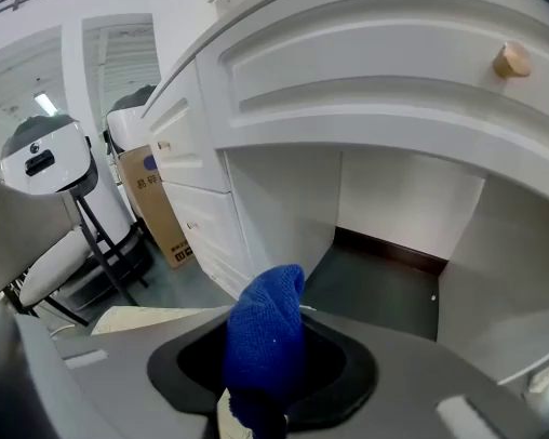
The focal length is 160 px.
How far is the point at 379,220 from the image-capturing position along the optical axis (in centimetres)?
71.3

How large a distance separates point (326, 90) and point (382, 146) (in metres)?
0.06

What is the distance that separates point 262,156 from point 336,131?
200 mm

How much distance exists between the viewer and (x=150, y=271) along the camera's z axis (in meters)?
0.85

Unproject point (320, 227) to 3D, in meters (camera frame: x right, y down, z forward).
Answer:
(0.192, 0.033, 0.672)

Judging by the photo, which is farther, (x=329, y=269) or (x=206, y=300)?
(x=329, y=269)

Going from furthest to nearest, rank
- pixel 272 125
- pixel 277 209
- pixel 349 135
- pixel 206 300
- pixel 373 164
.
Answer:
pixel 206 300 → pixel 373 164 → pixel 277 209 → pixel 272 125 → pixel 349 135

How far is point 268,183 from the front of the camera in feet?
1.11

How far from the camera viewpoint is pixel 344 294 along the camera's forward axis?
0.65 metres

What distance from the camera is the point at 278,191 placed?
373 mm

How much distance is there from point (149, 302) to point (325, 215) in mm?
985

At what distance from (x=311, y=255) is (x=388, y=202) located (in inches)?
16.45

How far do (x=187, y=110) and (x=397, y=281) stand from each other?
0.97m

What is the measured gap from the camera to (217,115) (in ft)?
0.64

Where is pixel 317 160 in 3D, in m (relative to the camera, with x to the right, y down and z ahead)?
(0.136, -0.186, 0.496)

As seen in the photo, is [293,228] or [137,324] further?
[293,228]

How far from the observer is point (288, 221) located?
0.44m

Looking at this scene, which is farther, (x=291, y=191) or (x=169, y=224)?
(x=169, y=224)

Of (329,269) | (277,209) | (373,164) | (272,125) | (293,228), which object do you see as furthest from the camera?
(329,269)

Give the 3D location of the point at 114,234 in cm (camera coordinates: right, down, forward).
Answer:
(-94.5, 8.0, 71.6)

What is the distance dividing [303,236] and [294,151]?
282mm

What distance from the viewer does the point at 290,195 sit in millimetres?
419

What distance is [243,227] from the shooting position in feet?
1.03
